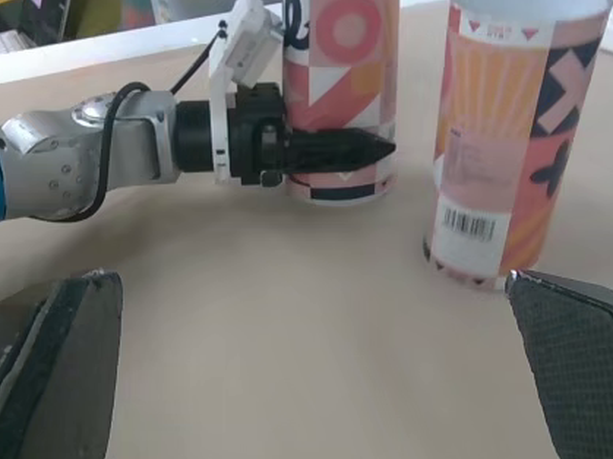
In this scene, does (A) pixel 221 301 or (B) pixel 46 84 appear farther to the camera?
(B) pixel 46 84

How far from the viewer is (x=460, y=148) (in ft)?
0.928

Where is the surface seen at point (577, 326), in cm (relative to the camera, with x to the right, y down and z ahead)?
(3.9, 1.4, 8.5)

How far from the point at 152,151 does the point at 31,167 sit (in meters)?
0.074

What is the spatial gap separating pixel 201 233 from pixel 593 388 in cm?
30.7

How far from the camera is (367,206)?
38.2 centimetres

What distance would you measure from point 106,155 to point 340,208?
0.500 feet

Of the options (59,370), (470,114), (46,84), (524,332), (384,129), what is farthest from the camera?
(46,84)

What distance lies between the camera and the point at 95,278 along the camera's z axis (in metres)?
0.085

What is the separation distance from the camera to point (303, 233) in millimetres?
364

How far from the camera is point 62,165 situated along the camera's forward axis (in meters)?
0.323

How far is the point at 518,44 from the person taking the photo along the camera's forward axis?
0.243 meters

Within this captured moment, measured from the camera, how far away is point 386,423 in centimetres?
25.1

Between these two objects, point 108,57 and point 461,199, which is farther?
point 108,57

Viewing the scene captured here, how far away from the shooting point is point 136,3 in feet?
3.540

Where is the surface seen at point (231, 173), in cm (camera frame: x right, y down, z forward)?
(-4.7, -3.5, 35.8)

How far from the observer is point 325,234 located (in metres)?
0.361

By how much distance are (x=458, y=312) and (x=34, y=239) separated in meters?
0.271

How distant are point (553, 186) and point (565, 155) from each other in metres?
0.015

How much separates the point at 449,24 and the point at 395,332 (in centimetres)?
15.0

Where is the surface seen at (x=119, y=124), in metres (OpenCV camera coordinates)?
(-0.114, -0.064, 0.342)

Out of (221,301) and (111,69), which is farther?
(111,69)

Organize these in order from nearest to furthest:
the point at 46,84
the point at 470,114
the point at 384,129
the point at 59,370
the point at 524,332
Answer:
the point at 59,370 < the point at 524,332 < the point at 470,114 < the point at 384,129 < the point at 46,84
